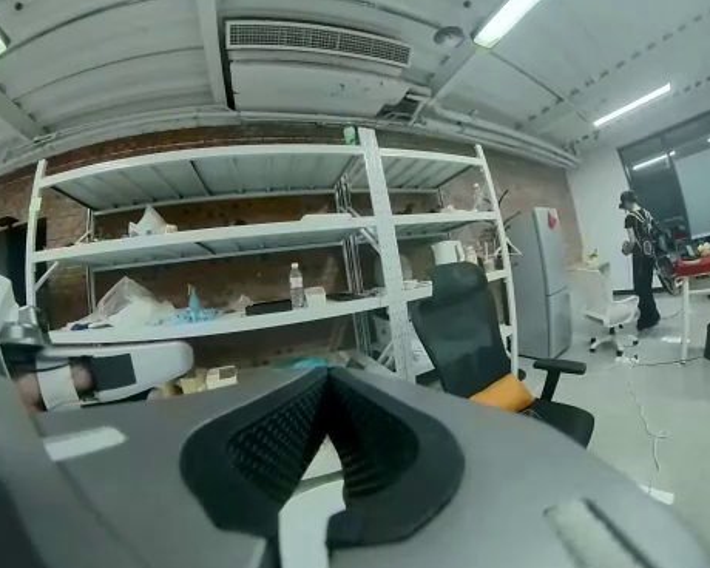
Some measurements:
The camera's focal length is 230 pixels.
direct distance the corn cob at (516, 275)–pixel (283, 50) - No corn cob in this image.
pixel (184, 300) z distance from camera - 136 centimetres.
